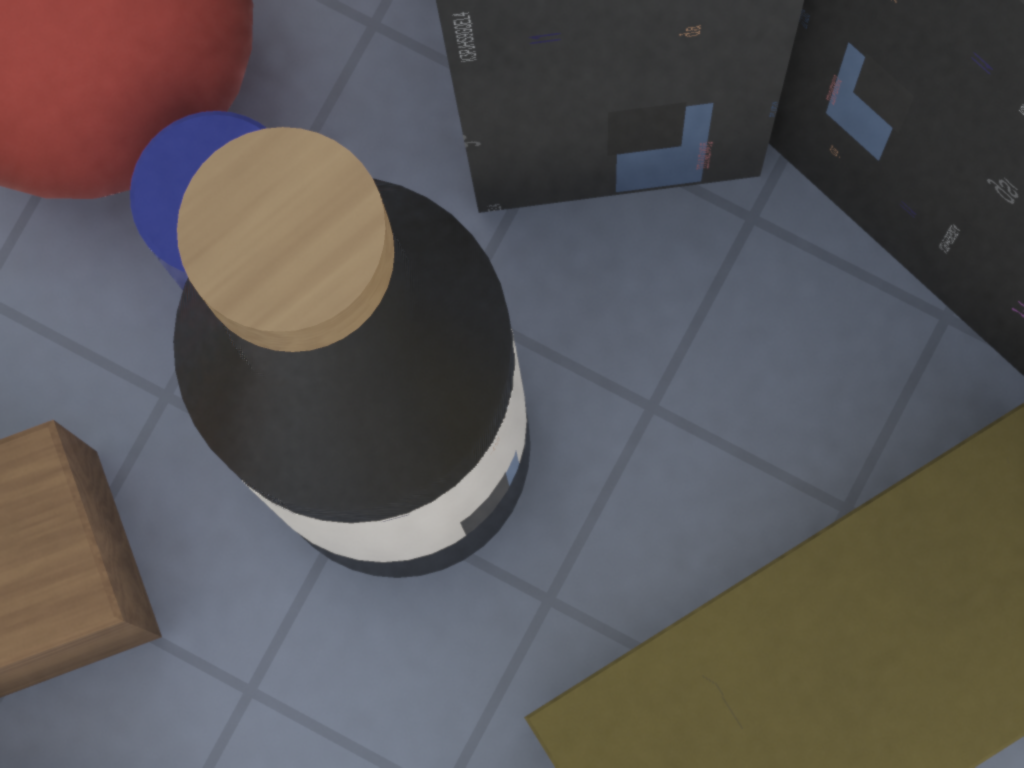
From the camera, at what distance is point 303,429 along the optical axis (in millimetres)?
453

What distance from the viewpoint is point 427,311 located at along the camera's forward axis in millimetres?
448

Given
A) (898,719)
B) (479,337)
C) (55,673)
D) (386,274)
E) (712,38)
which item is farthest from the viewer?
(55,673)

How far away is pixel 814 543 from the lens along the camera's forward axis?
22.52 inches

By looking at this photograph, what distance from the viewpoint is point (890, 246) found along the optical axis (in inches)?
24.25

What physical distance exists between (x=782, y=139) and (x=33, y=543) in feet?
0.621

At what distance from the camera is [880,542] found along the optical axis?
572 mm

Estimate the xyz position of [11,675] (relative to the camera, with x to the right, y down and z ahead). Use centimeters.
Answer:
(-10.7, 6.2, 58.2)

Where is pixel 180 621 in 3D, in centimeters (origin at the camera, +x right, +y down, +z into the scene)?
(-7.5, 5.4, 61.5)

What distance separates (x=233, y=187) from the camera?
1.288 ft

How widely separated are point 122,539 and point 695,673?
13.3 centimetres

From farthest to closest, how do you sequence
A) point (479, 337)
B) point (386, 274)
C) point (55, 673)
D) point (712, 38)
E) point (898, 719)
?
1. point (55, 673)
2. point (898, 719)
3. point (712, 38)
4. point (479, 337)
5. point (386, 274)

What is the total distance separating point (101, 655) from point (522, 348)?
117 millimetres

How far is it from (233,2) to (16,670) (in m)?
0.150

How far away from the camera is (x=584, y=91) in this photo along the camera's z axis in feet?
1.751

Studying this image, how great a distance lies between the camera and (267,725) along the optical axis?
2.003 ft

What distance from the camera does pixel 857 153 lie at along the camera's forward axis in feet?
1.886

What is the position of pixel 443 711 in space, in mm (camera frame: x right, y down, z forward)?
(-15, 73, 610)

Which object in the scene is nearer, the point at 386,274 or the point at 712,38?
the point at 386,274

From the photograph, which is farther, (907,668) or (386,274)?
(907,668)

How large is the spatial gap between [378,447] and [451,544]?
0.118m

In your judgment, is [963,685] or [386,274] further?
[963,685]

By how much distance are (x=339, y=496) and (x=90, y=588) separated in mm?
108
